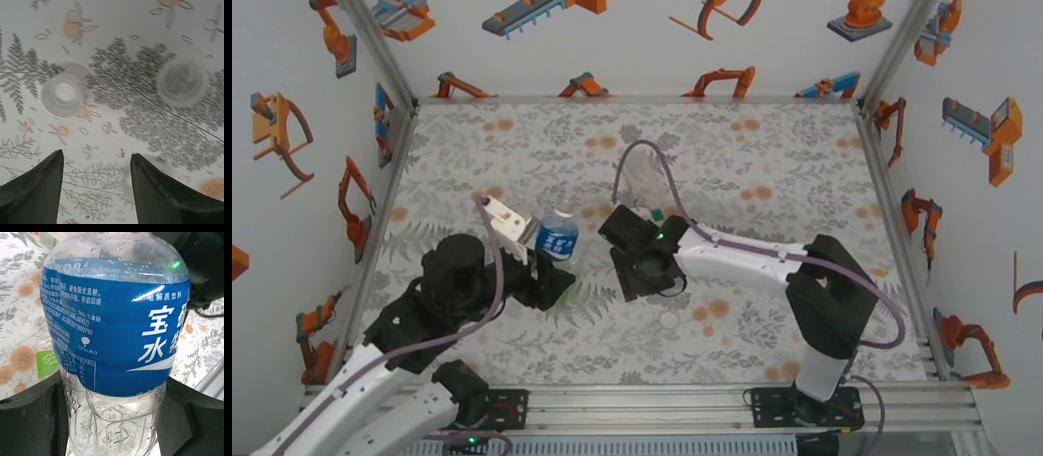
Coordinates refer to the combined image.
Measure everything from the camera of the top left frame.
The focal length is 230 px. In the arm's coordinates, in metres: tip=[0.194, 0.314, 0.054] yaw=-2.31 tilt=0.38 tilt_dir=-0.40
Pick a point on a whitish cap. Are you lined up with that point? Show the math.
Whitish cap: at (64, 95)
Going straight down, the gripper lands at: (104, 125)
Error right in the image ≈ -0.030 m
Error up in the image ≈ 0.024 m
Image right, in the arm's axes = (cos(yaw), sin(yaw)) = (cos(-2.31), sin(-2.31)) = (-0.674, -0.739)
Image up, in the arm's axes = (-sin(yaw), cos(yaw)) = (0.739, -0.674)
Move = error right · image right + error up · image up = -0.030 · (-0.674, -0.739) + 0.024 · (0.739, -0.674) = (0.038, 0.006) m
New position = tip + move = (0.194, 0.314) + (0.038, 0.006) = (0.232, 0.320) m
Length of the move = √(0.038² + 0.006²) = 0.038 m
Lined up (within 0.02 m)? 0.038 ≥ 0.02, so no
